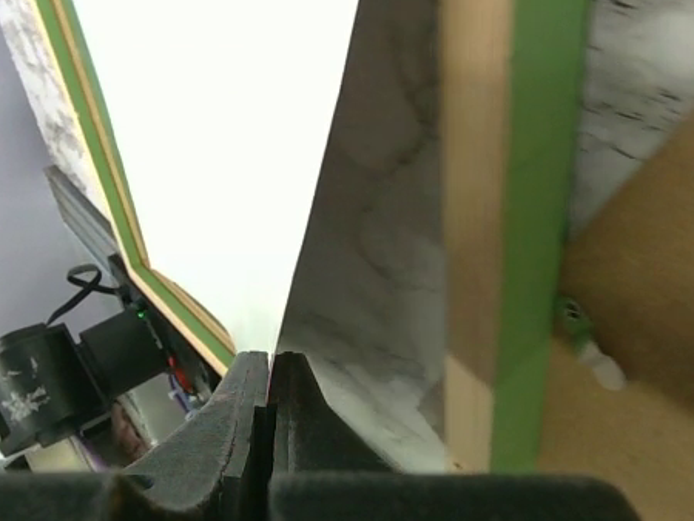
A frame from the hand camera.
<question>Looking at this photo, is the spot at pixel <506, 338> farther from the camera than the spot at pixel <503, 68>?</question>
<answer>Yes.</answer>
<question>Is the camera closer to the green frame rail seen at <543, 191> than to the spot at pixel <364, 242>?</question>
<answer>Yes.</answer>
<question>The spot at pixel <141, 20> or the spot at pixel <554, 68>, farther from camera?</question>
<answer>spot at pixel <141, 20></answer>
